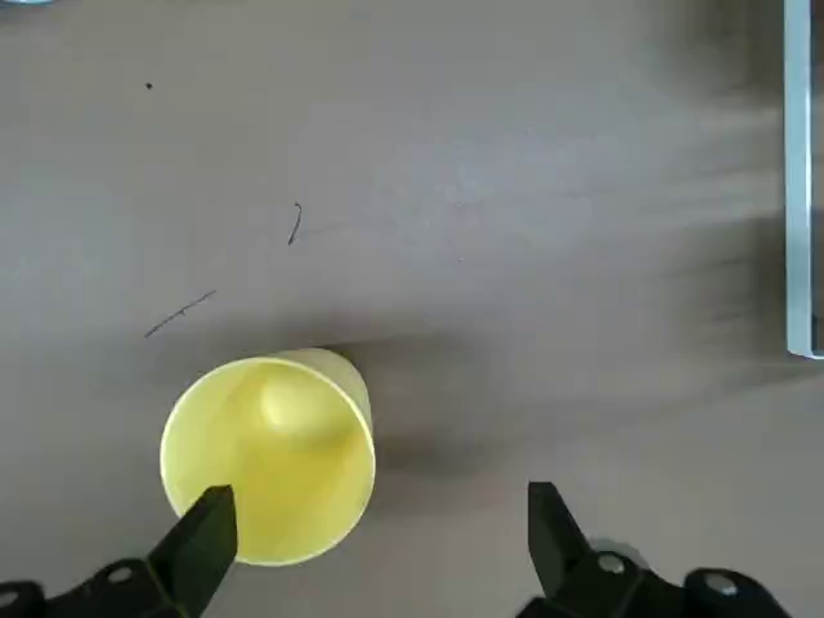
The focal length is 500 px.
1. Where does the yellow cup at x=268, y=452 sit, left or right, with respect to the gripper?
left
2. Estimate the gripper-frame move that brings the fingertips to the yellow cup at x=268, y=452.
left: 6.2 cm, down: 2.3 cm, forward: 8.1 cm
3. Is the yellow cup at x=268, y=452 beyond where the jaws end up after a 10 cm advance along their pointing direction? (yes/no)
no
